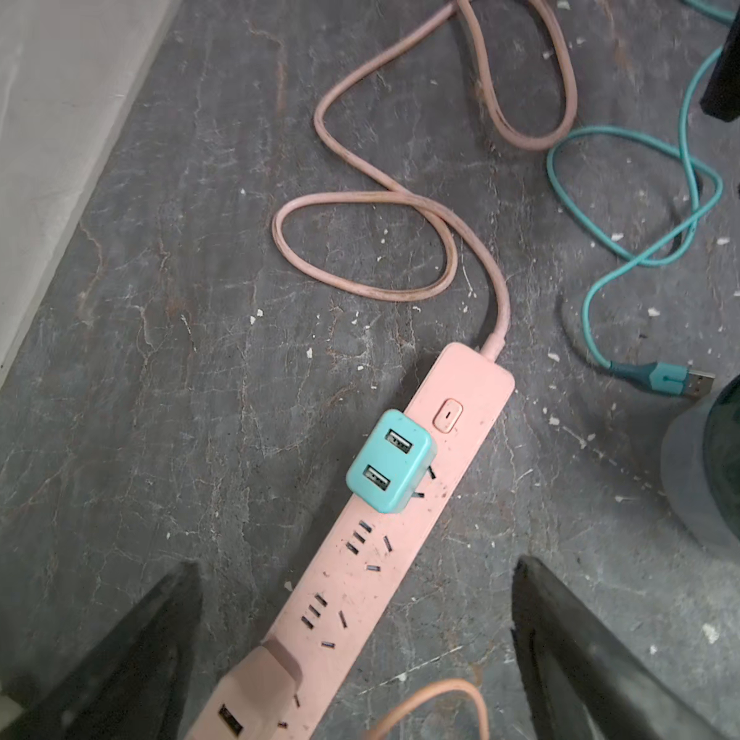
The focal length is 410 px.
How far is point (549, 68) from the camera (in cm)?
30.7
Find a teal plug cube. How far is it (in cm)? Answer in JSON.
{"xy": [394, 458], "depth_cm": 18.5}
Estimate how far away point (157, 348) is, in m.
0.320
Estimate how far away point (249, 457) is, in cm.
27.9
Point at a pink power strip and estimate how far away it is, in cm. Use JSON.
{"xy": [271, 700], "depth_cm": 18.1}
